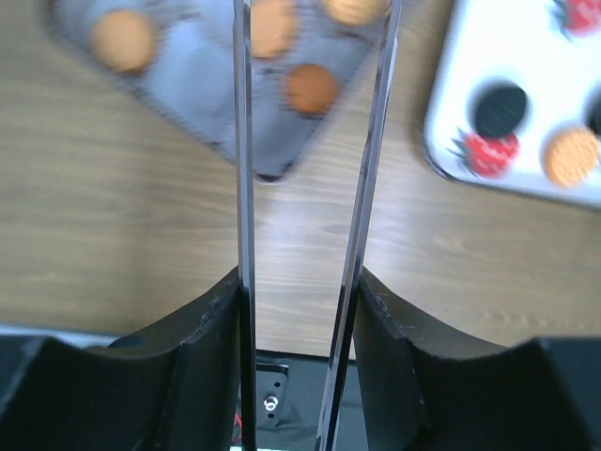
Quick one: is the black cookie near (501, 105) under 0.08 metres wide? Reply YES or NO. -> YES
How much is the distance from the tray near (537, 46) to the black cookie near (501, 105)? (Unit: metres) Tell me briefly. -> Approximately 0.057 metres.
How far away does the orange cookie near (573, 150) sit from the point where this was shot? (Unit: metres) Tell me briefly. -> Around 0.314 metres.
